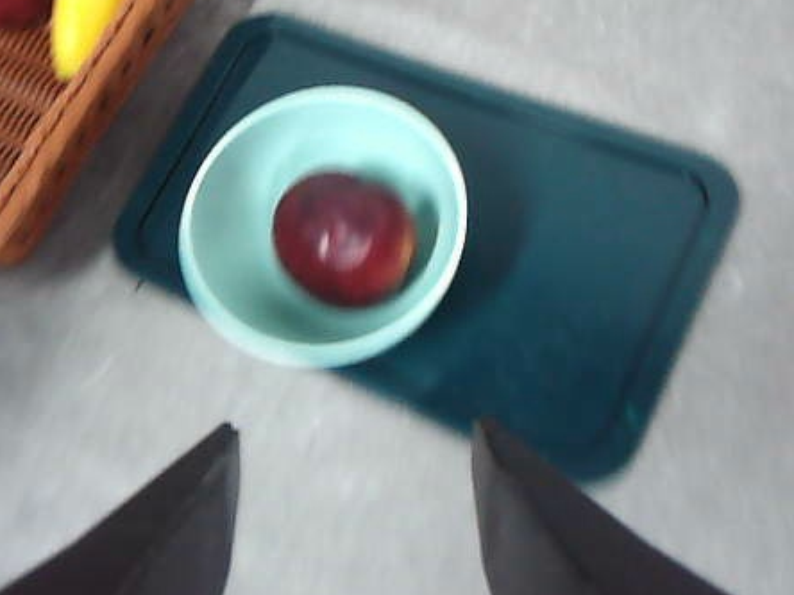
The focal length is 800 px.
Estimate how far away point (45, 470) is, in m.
0.381
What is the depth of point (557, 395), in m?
0.345
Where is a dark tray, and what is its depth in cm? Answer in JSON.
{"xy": [607, 292], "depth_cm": 35.6}
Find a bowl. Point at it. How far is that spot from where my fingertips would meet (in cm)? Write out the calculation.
Where the fingertips would meet: at (358, 448), depth ≈ 12.3 cm
Bowl: at (233, 247), depth ≈ 36.3 cm
Ahead = object depth - fingertip depth = 36.3 - 12.3 = 24.0 cm
Right of the fingertips ≈ -5.5 cm
Down from the fingertips ≈ -3.3 cm
Distance = √(ahead² + right² + down²) = √(24.0² + (-5.5)² + (-3.3)²) = 24.8 cm
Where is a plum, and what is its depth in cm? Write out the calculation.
Location: (344, 236)
Edges: (276, 212), (409, 265)
Size in pixels = √((409 - 276)² + (265 - 212)²) = 143 px
Actual size ≈ 6.0 cm
Depth = focal length × actual size / size in pixels = 800 × 6.0 / 143 = 33.6 cm
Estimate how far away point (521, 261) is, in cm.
36.8
